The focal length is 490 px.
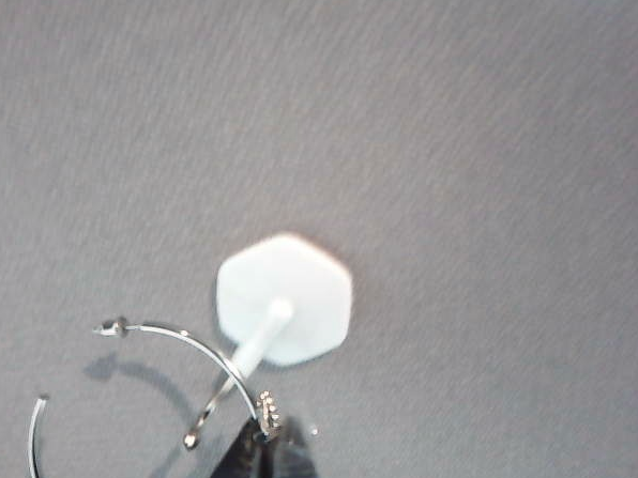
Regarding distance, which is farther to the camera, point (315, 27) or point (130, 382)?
point (130, 382)

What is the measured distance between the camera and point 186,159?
0.324 feet

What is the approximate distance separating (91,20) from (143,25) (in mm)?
10

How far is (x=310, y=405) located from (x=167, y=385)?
3.5 centimetres

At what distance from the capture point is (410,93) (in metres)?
0.09

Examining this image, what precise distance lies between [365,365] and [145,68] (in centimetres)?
7.9

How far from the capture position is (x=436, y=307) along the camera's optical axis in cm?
10.7

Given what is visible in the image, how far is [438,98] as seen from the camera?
9.2cm

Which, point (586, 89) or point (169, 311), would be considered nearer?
point (586, 89)

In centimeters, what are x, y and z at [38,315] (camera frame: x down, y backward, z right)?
(1.8, -11.4, -6.5)

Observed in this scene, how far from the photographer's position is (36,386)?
123 mm

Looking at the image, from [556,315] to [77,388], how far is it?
11.4 centimetres

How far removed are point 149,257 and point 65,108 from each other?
0.03m

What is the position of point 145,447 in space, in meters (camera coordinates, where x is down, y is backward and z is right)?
(0.054, -0.127, -0.045)

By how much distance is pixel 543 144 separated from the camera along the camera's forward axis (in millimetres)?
92

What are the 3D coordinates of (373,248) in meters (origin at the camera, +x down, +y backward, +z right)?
(0.002, -0.103, 0.011)

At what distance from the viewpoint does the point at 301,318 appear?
10.6cm

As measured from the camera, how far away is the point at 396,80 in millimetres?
91

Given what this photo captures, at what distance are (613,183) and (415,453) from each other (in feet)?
0.26

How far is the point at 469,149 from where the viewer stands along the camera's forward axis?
9.4 centimetres
